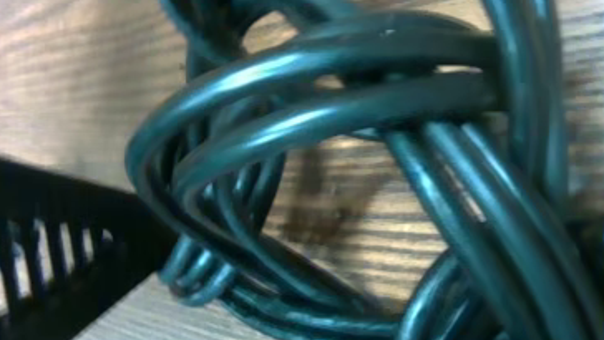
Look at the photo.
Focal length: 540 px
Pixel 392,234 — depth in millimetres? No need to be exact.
Close to 124 mm.
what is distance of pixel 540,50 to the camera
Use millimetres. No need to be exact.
Depth: 74 mm.
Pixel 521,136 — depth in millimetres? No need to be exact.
That's 74 mm.
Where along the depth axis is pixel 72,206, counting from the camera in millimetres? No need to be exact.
118 mm or so.
